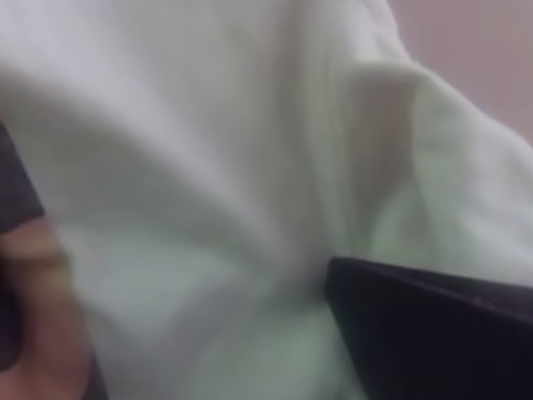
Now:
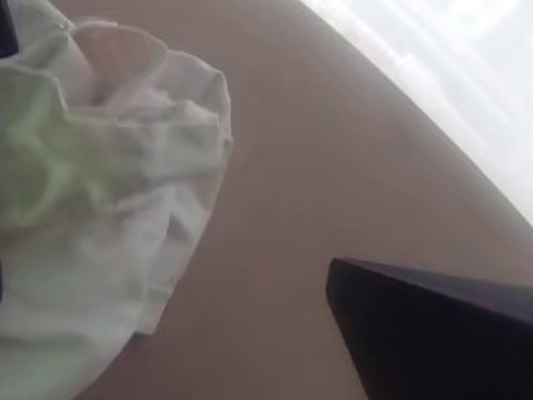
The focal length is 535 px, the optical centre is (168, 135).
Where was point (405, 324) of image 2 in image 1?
on the gripper
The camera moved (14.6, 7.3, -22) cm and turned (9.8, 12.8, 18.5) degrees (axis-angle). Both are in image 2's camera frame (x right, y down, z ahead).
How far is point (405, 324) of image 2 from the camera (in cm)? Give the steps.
In image 1: it moves with the camera, so can't triangulate
Depth by eye ≈ 7.5 cm
